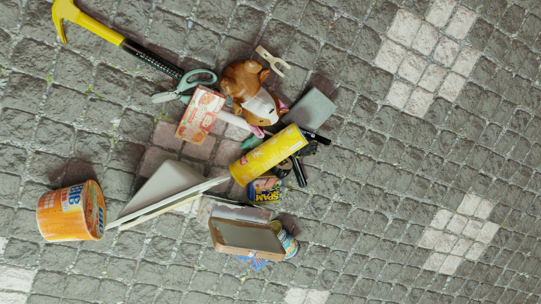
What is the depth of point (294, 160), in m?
1.09
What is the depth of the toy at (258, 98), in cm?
97.2
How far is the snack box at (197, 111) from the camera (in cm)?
96.9
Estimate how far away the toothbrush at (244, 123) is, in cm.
103.5
